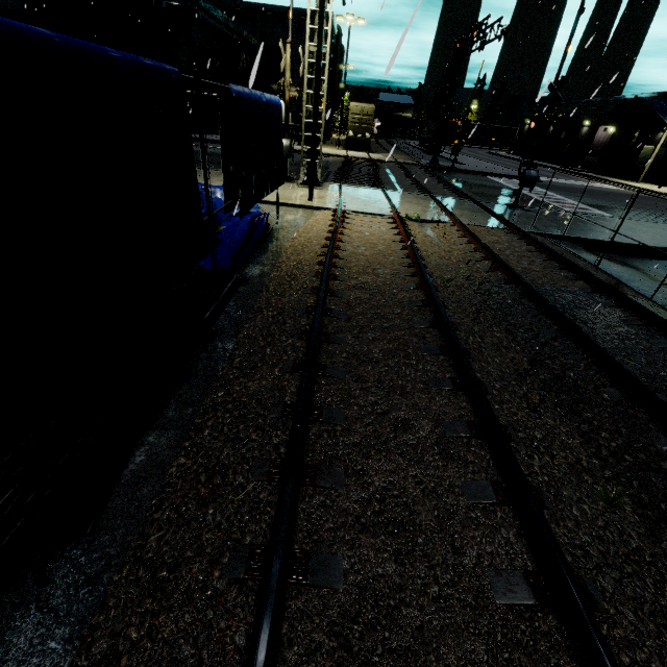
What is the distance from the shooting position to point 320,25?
10.0 metres

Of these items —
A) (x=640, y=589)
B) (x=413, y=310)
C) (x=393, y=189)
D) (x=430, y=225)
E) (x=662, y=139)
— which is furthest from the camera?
(x=662, y=139)

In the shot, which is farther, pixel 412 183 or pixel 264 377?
pixel 412 183

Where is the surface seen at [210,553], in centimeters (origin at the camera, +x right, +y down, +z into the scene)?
(-92, 164, 249)

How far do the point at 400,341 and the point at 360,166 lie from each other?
78.7 feet

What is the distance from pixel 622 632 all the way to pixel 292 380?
343cm

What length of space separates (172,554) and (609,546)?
358 cm

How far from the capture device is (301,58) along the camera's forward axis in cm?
1252

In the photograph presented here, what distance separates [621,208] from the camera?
21172mm

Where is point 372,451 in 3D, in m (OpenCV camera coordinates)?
(0.40, 1.20, 3.38)

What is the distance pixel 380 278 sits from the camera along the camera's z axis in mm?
7125

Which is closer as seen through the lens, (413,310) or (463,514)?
(463,514)

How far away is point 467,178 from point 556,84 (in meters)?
12.7

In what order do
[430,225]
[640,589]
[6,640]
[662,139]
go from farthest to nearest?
1. [662,139]
2. [430,225]
3. [640,589]
4. [6,640]

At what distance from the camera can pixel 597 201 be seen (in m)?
22.9

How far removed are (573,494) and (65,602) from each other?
4.27 metres

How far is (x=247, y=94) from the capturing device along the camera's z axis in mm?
5703

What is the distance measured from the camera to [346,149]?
34781 millimetres

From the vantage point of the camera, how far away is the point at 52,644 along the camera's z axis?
6.90 feet

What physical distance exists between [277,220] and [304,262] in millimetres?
3178

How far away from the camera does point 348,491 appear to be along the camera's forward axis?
2992 mm

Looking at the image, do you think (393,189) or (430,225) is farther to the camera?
(393,189)

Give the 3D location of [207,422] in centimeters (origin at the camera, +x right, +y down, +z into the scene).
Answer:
(-135, 96, 359)
